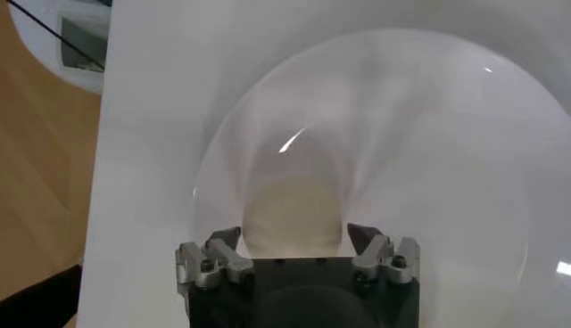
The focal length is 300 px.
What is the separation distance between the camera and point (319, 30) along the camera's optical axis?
24.7cm

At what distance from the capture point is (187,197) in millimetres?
261

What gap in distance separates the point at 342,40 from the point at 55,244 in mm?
1260

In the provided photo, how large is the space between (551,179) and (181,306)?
0.333 metres

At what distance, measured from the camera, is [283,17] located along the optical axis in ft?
0.815

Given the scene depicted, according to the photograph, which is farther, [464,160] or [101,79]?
[101,79]

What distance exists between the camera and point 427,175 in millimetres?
245

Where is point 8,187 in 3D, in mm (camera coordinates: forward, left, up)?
(1037, 996, -65)

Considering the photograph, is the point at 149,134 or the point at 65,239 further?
the point at 65,239

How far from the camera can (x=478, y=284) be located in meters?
0.248

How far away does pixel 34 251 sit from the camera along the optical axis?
1051mm

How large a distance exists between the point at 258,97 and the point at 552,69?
0.796 feet

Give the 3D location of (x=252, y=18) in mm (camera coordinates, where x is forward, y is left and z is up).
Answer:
(250, 30, 129)

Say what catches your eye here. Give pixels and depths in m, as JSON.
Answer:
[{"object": "steamed baozi", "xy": [293, 213], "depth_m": 0.232}]

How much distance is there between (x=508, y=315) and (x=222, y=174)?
269 mm

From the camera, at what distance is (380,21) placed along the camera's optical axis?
244 millimetres

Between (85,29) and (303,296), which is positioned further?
(85,29)

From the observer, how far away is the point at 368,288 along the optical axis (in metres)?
0.139
